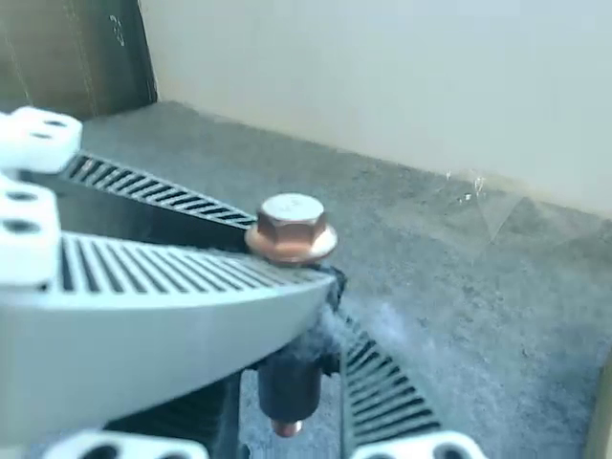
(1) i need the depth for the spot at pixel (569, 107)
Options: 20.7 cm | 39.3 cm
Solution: 39.3 cm
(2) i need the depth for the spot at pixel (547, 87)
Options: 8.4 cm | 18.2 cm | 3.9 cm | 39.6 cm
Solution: 39.6 cm
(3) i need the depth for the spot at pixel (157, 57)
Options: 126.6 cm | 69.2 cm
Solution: 69.2 cm
